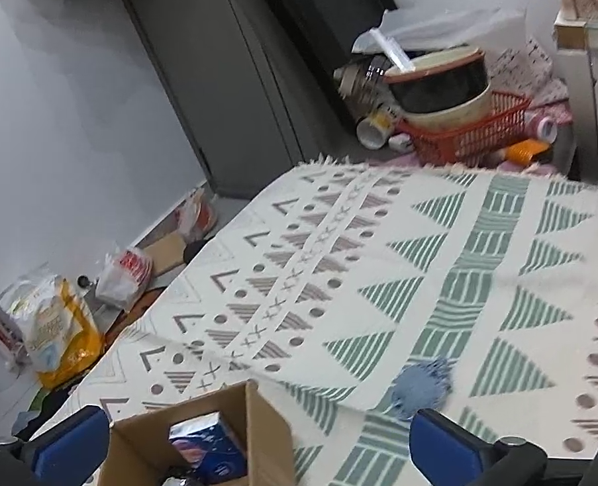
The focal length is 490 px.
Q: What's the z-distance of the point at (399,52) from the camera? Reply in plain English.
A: In camera coordinates, the point at (399,52) has a depth of 0.76 m.
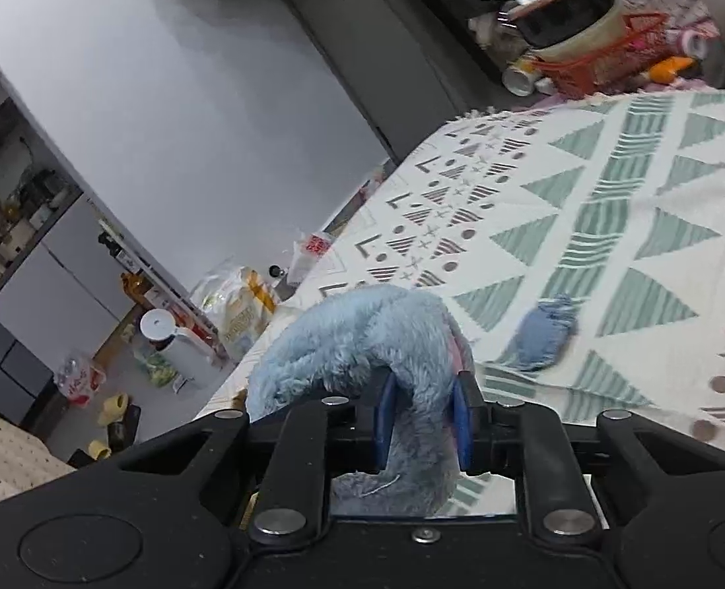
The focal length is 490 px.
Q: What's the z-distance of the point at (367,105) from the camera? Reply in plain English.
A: In camera coordinates, the point at (367,105) has a depth of 1.71 m.
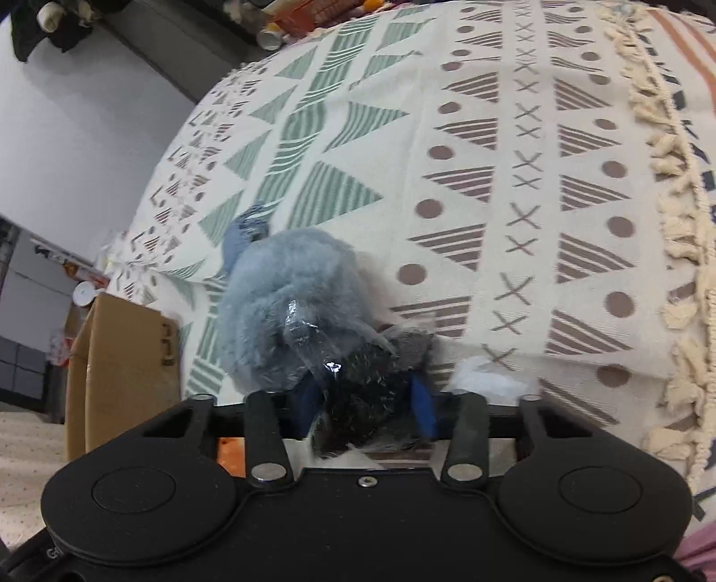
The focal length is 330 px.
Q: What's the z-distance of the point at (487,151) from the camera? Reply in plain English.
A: In camera coordinates, the point at (487,151) has a depth of 0.20 m.
